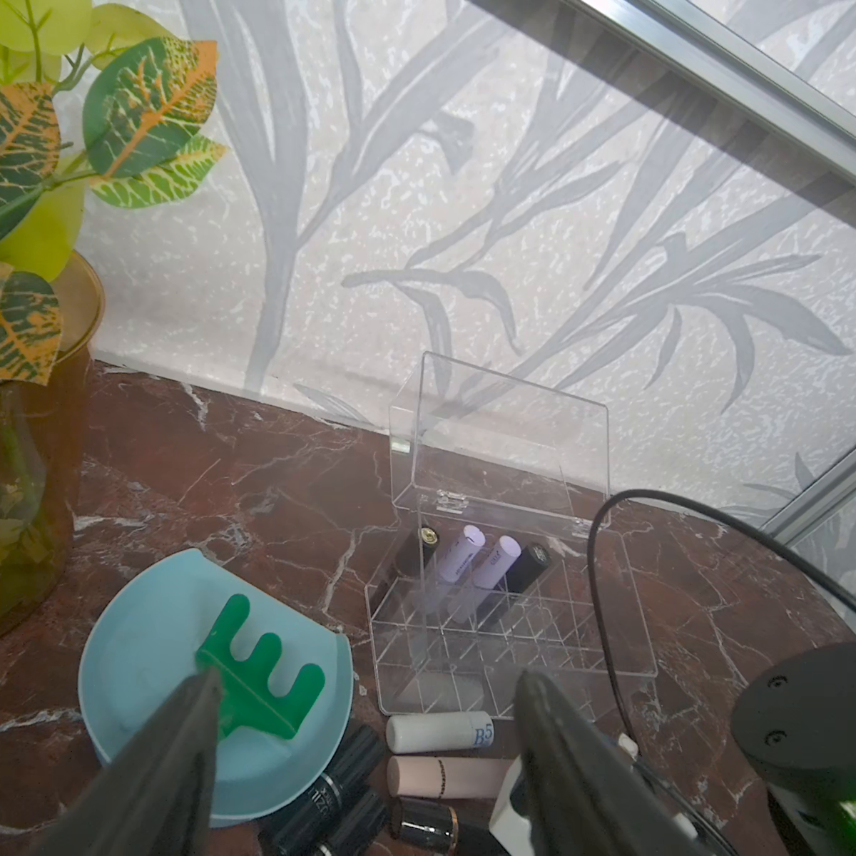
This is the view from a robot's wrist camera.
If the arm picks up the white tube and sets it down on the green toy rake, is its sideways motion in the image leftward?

yes

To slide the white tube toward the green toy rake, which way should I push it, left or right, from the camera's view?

left

